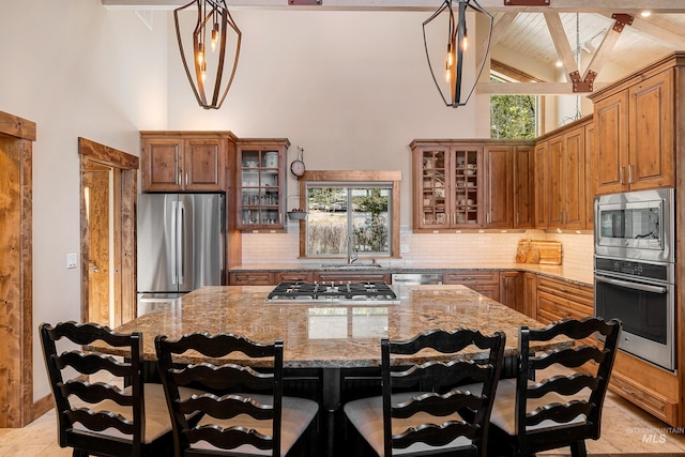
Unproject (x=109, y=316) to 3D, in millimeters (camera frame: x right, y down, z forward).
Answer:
(-2745, 1035, 4883)

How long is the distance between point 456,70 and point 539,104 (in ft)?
17.5

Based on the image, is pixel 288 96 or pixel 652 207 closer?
pixel 652 207

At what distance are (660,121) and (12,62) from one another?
4537 mm

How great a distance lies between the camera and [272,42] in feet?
18.6

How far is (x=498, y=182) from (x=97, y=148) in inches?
180

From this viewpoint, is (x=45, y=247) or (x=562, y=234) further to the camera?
(x=562, y=234)

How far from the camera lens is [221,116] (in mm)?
5613

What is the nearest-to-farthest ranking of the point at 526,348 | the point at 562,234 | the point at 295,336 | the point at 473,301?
the point at 526,348
the point at 295,336
the point at 473,301
the point at 562,234

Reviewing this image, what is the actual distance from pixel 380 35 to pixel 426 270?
3282 millimetres

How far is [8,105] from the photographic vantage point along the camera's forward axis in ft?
9.47

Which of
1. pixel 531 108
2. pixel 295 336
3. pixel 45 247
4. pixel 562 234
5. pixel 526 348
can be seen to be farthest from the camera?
pixel 531 108

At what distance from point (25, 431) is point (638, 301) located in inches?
177

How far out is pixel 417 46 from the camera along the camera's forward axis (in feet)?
18.6

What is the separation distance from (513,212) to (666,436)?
304 cm

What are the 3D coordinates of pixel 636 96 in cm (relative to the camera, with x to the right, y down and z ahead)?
(219, -98, 308)

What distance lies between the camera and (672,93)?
275 cm

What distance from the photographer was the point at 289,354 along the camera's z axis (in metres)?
1.61

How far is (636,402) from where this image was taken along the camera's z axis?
3.08 metres

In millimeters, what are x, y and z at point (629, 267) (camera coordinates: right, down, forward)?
(2151, 288, 3100)

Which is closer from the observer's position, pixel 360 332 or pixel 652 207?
pixel 360 332

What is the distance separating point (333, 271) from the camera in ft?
16.4

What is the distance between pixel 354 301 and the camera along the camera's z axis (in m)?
2.64
